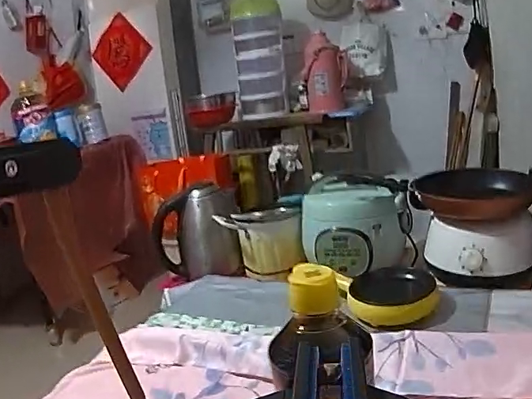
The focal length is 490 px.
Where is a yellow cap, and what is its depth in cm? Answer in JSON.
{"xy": [311, 284], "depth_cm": 31.5}
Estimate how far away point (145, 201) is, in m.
2.164
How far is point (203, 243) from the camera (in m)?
1.085
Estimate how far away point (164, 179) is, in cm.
215.8
